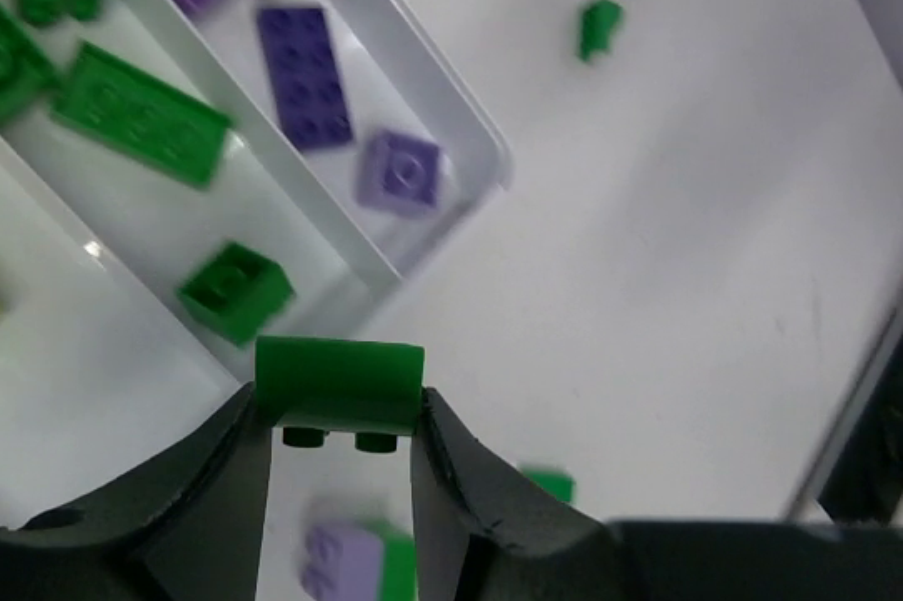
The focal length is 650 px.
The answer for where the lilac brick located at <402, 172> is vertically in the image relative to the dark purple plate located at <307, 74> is down.
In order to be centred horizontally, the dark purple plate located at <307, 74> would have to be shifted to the right.
